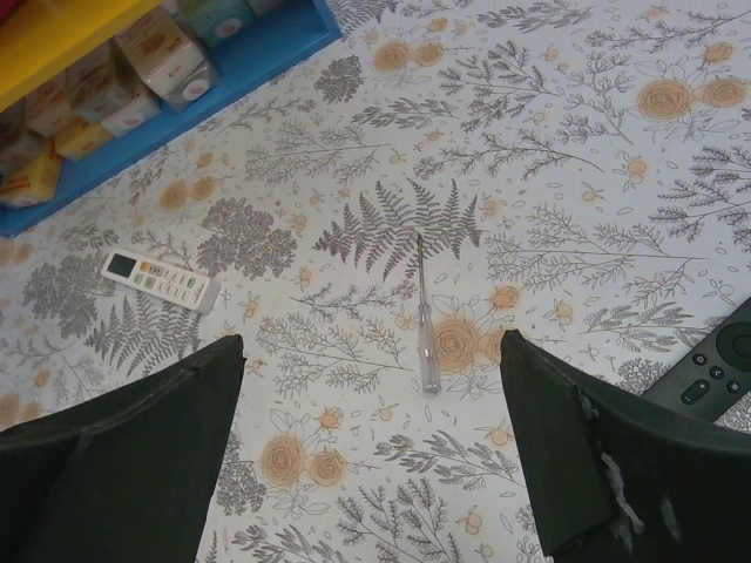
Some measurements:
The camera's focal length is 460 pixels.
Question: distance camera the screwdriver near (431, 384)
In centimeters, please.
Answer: 35.8 centimeters

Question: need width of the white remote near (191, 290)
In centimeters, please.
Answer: 3.4 centimeters

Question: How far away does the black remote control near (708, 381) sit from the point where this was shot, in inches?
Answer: 11.6 inches

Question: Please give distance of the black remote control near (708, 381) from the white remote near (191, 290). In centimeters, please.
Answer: 42.7 centimeters

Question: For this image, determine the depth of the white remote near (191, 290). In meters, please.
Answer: 0.449 meters

